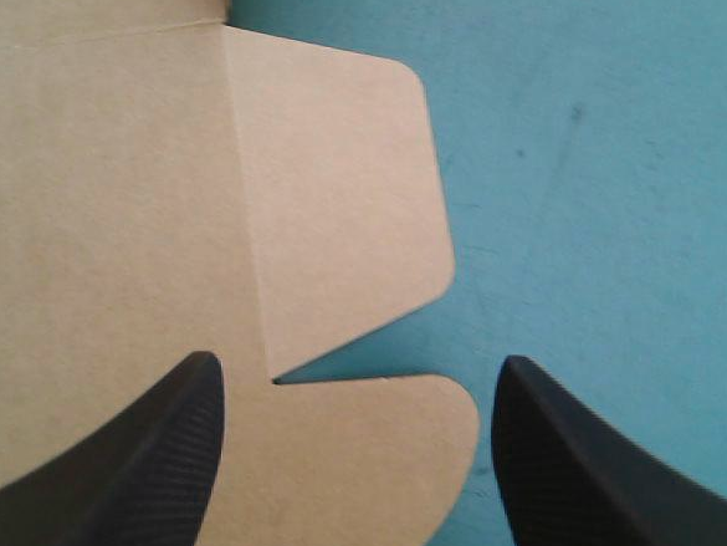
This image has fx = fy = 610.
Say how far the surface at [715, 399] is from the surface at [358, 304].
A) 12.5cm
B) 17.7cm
B

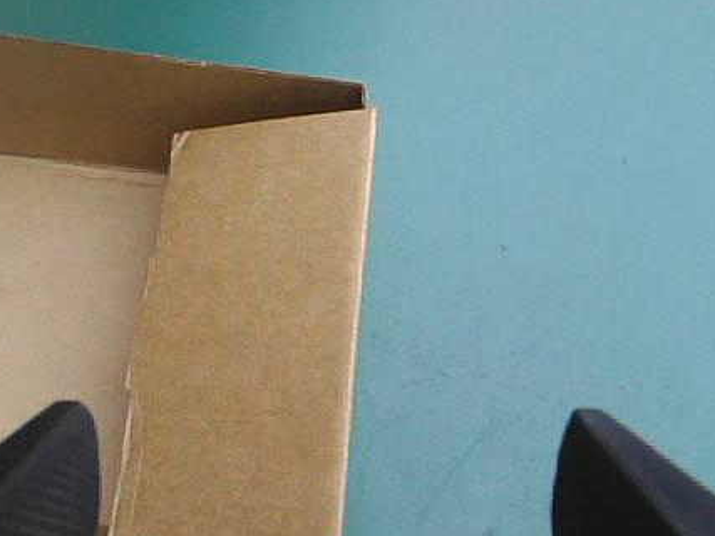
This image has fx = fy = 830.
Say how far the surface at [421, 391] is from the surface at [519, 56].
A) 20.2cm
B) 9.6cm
A

